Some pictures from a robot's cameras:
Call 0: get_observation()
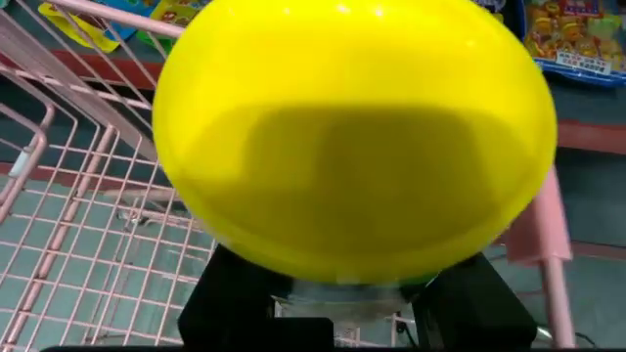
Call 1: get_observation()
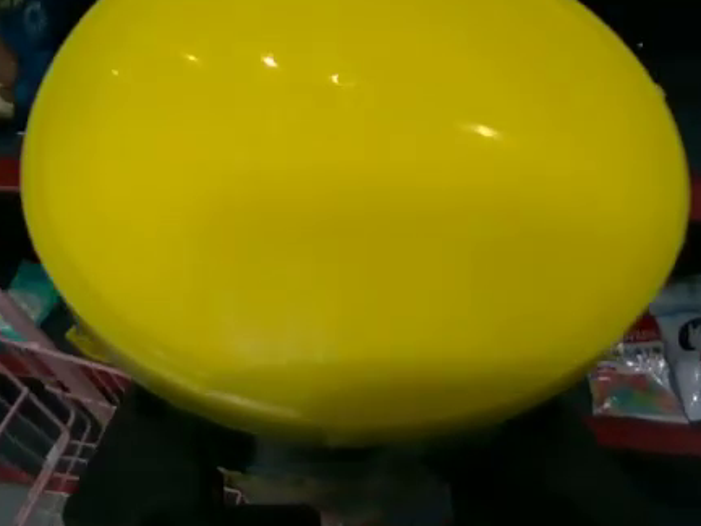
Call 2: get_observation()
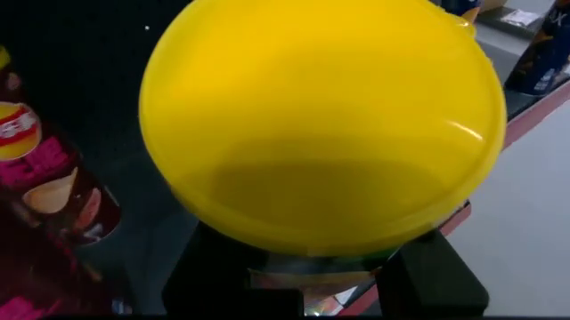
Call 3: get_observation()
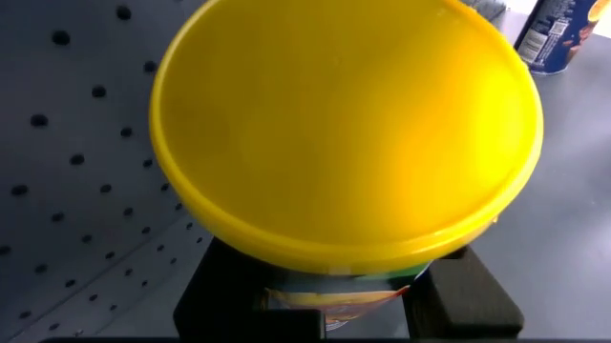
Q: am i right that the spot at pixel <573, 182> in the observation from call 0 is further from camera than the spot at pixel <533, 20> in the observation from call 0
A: yes
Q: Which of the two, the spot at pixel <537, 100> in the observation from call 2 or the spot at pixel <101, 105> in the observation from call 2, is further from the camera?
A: The spot at pixel <537, 100> in the observation from call 2 is further.
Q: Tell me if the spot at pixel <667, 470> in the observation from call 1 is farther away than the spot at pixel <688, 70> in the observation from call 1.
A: yes
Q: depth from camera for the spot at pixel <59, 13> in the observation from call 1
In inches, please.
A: Approximately 26.6 inches.
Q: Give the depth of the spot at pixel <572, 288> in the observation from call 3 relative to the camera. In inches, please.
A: The camera is 8.8 inches from the spot at pixel <572, 288> in the observation from call 3.
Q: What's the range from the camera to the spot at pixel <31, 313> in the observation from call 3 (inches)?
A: Looks like 7.4 inches.
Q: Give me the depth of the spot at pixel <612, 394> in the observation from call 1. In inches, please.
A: 32.1 inches from the camera.
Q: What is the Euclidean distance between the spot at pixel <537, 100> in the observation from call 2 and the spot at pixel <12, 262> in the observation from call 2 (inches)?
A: The distance is about 26.8 inches.
